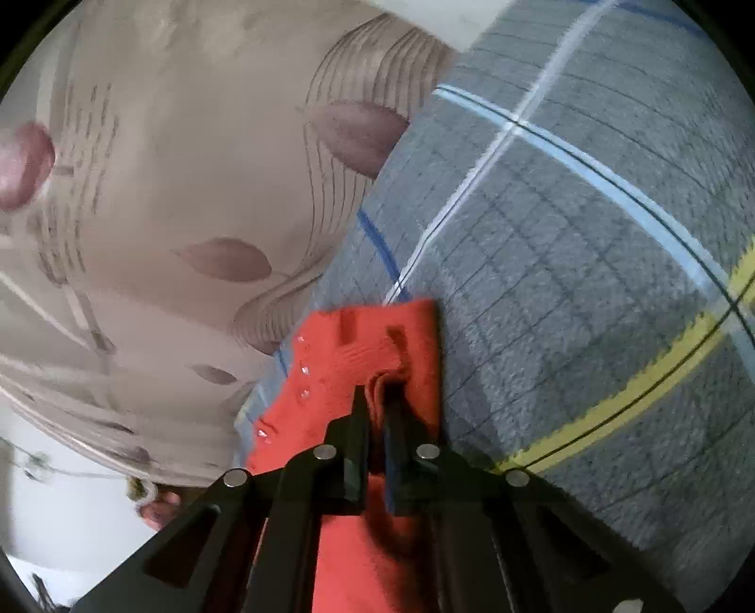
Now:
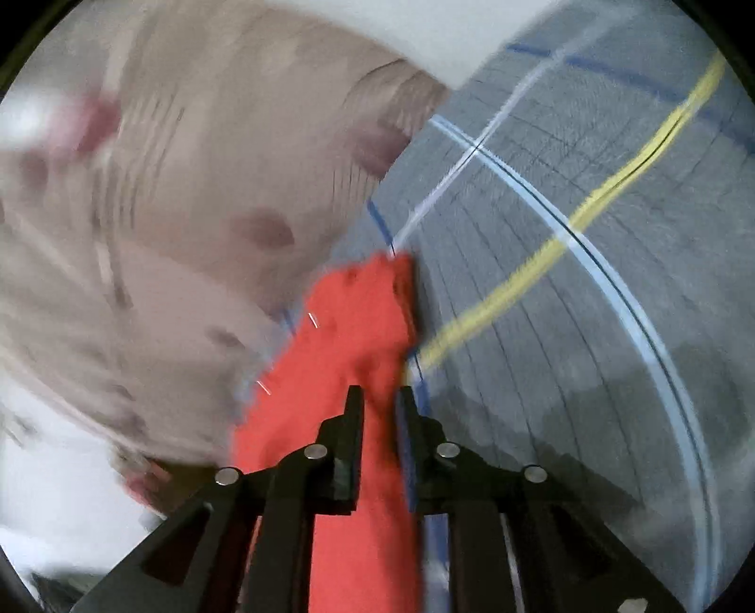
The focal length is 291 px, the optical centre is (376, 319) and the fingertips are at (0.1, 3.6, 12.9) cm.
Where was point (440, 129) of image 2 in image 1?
[453, 102]
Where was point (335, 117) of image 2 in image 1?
[304, 102]
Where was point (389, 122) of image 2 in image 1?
[376, 101]
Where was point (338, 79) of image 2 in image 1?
[303, 51]
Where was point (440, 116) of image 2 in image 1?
[451, 84]
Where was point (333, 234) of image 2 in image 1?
[320, 256]
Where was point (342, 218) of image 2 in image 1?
[329, 234]
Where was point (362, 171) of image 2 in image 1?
[347, 170]
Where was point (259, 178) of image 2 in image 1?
[216, 197]
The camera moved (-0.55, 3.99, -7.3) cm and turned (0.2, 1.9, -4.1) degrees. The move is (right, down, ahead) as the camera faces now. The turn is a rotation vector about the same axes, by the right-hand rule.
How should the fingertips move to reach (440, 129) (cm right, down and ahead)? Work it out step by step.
Match in image 1: (453, 102)
Lens distortion: too large to triangulate
Depth by eye ~ 20.3 cm
Right of the camera ~ 5.4 cm
Down from the camera ~ -16.0 cm
From the fingertips = (right, down, depth) - fingertips = (5.4, -16.0, 20.3) - (0.1, 3.6, 12.9) = (5.3, -19.6, 7.4) cm
Between the fingers? no
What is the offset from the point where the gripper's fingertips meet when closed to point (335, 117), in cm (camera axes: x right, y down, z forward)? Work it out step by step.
Match in image 1: (304, 102)
Lens distortion: too large to triangulate
Depth by eye ~ 22.7 cm
Right of the camera ~ -3.9 cm
Down from the camera ~ -19.4 cm
From the fingertips = (right, down, depth) - fingertips = (-3.9, -19.4, 22.7) - (0.1, 3.6, 12.9) = (-4.0, -23.0, 9.8) cm
Between the fingers? no
